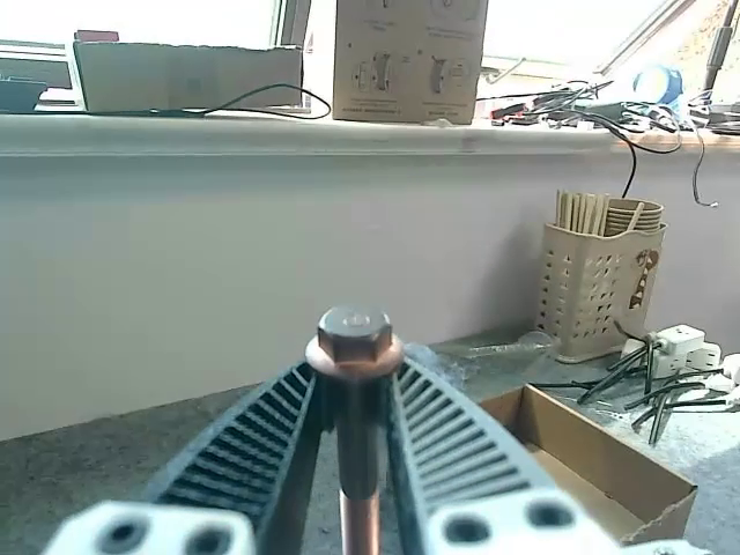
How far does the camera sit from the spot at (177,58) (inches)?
Close to 17.2 inches.

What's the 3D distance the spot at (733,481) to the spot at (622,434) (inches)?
They're about 3.6 inches apart.

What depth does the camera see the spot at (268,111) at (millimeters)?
It's roughly 483 millimeters from the lens.

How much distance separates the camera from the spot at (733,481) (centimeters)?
I'd say 43.7 centimeters.

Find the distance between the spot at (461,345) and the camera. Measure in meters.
Its depth is about 0.668 meters.

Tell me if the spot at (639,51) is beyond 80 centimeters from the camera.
yes

